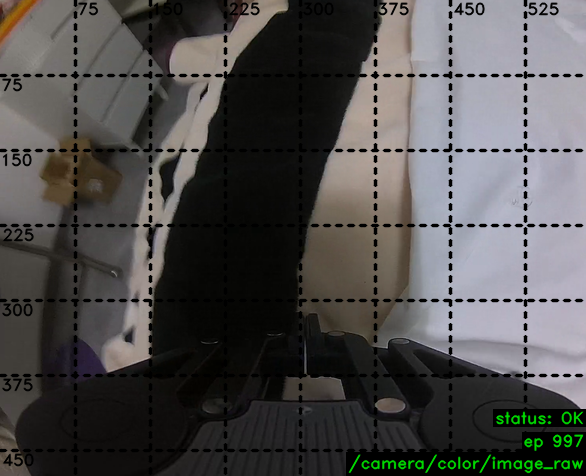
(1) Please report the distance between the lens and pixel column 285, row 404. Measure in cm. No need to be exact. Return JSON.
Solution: {"result_cm": 6}
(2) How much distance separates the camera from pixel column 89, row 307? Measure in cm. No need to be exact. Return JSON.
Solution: {"result_cm": 114}
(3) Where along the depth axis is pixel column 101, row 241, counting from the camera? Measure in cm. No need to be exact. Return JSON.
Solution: {"result_cm": 118}
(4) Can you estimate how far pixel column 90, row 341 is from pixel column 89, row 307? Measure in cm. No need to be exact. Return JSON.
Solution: {"result_cm": 17}
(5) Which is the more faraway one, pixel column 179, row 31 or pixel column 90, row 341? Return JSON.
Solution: {"result": "pixel column 179, row 31"}
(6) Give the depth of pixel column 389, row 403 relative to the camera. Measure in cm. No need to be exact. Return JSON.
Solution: {"result_cm": 6}
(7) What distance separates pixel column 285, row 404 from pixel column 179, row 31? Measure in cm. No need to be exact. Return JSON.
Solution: {"result_cm": 203}
